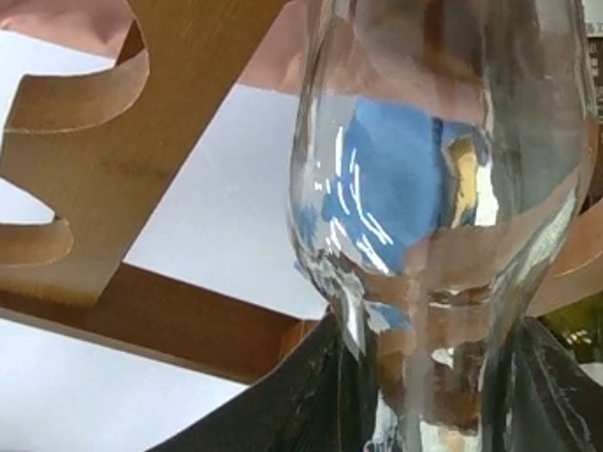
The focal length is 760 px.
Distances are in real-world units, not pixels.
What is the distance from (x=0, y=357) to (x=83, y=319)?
495 mm

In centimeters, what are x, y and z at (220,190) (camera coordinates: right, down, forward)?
(-6.6, -3.0, 68.3)

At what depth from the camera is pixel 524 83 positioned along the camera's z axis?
4.62 inches

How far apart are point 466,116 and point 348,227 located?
2.5cm

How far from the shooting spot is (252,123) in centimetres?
65.8

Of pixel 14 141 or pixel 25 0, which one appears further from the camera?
pixel 25 0

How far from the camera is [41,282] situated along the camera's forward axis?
0.268 meters

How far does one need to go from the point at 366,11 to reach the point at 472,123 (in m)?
0.024

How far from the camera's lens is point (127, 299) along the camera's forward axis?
29.3 cm

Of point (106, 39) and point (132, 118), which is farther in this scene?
point (106, 39)

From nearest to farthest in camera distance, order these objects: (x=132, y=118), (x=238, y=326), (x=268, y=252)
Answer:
(x=132, y=118) → (x=238, y=326) → (x=268, y=252)

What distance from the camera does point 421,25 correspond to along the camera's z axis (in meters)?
0.117

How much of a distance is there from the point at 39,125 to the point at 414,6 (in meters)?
0.096

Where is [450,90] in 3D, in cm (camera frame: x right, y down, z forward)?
(2.3, -2.1, 11.6)

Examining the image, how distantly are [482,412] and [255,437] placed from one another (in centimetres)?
4.1

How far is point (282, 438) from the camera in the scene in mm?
89

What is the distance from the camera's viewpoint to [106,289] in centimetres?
29.0

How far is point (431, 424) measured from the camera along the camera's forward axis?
11.2cm

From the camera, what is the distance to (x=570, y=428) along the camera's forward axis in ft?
0.283

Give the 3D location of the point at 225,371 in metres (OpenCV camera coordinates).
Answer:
(-0.028, 0.057, 0.305)

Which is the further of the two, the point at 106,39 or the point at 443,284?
the point at 106,39

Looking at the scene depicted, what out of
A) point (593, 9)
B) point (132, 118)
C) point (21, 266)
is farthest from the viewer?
point (593, 9)
